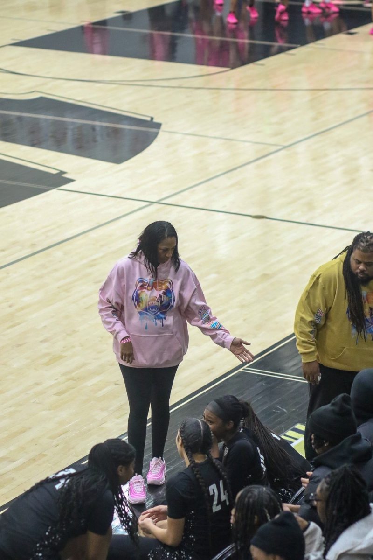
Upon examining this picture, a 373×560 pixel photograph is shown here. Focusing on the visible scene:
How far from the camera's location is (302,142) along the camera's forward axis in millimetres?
21578

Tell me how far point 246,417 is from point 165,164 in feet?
41.4

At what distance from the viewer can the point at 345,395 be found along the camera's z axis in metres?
7.37

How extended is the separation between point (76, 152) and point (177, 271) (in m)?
12.3

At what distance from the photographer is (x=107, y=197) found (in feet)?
61.0

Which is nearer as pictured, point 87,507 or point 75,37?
point 87,507

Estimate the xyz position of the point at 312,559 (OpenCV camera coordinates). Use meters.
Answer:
(0.40, 0.89, 6.03)

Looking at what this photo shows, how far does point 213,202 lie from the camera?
1820 centimetres

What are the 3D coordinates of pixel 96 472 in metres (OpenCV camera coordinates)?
(-0.32, 0.69, 6.75)

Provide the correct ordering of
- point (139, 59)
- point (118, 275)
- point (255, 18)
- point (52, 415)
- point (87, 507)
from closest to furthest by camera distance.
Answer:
point (87, 507)
point (118, 275)
point (52, 415)
point (139, 59)
point (255, 18)

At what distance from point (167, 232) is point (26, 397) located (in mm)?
2967

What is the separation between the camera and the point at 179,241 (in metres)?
16.2

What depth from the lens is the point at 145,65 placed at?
29.0 meters

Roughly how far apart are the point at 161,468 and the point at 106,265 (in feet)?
19.3

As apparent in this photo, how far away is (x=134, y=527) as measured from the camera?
23.5 ft

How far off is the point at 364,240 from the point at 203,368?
160 inches

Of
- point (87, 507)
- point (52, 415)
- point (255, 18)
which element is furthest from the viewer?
point (255, 18)

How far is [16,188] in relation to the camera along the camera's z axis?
19.1 meters

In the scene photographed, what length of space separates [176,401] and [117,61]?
61.2 ft

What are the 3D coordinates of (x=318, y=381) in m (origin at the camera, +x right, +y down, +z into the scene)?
(0.63, 0.48, 8.93)

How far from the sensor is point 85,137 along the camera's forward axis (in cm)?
2227

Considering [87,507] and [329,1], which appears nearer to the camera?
[87,507]
